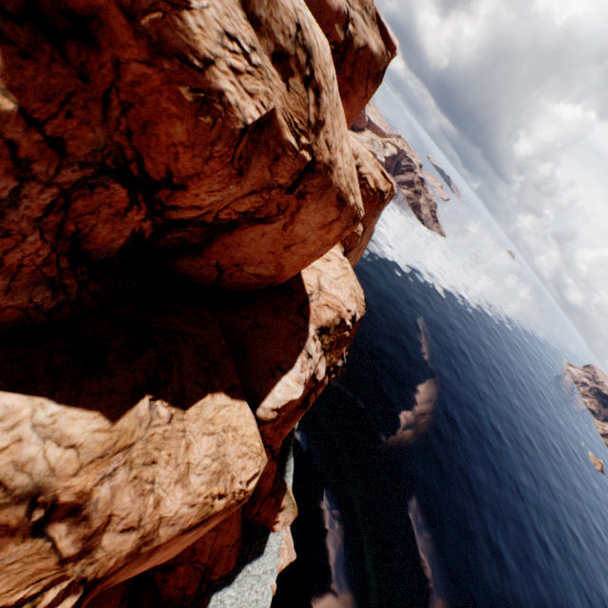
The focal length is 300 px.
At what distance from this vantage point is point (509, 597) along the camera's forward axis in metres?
43.3

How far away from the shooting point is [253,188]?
11.3 metres

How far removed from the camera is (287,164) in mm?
11320

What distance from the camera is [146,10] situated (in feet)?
23.2

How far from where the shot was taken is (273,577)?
25.1 metres

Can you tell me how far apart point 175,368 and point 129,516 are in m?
4.68

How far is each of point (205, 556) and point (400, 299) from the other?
2466 inches

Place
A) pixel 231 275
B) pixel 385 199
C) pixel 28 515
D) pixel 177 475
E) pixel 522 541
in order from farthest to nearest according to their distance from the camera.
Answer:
pixel 522 541 → pixel 385 199 → pixel 231 275 → pixel 177 475 → pixel 28 515

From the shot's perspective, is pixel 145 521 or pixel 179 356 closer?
pixel 145 521

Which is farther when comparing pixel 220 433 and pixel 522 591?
pixel 522 591

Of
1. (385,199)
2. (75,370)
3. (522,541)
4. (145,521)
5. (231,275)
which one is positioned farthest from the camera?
(522,541)

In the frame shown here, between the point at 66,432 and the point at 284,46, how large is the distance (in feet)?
44.9

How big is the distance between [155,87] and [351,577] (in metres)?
39.8

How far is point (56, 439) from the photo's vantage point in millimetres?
7754

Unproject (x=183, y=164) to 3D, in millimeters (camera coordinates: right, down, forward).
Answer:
(-3487, -4038, 8820)

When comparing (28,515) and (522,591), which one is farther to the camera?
(522,591)

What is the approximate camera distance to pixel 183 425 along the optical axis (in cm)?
1151

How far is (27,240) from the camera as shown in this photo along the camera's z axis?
7633 millimetres

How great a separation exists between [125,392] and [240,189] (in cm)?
765

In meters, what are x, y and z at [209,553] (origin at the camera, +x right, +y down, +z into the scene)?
(-5.88, 15.51, 18.91)

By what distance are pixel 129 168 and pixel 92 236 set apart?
7.88ft

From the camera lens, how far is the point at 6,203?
6863 mm

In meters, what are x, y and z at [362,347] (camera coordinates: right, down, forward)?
(9.85, 7.29, 51.25)
